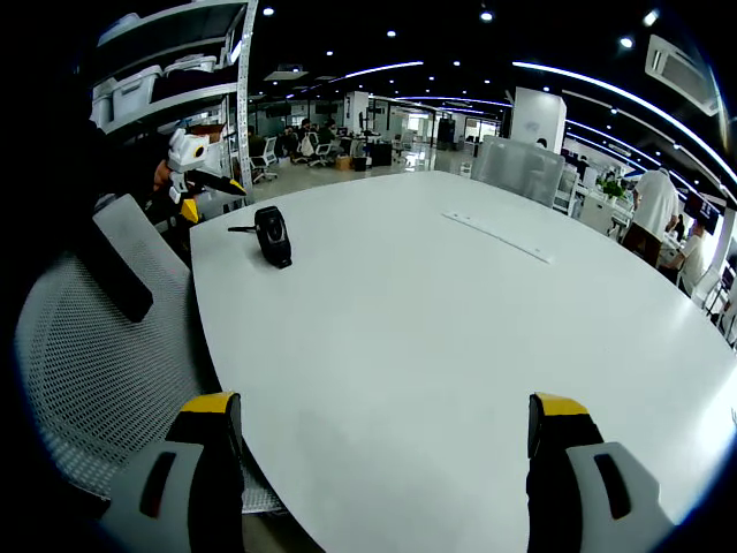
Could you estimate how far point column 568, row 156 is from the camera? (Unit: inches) 141.7 in
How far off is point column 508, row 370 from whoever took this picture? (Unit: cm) 23.7 cm
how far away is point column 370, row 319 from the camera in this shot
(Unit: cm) 30.1 cm
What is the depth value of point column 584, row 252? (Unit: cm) 51.7 cm
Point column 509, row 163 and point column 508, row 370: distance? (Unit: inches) 43.6 in
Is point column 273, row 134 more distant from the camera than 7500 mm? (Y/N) N
